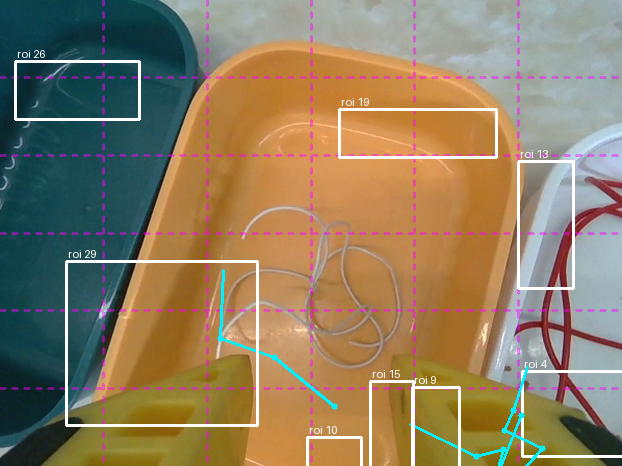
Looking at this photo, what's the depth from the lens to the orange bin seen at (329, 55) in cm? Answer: 20.0 cm
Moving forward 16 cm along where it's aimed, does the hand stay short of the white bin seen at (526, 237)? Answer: no
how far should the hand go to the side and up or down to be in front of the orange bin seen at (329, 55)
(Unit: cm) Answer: 0.5 cm to the right, then 5.8 cm up
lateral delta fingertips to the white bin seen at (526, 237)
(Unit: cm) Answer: 8.9 cm to the right
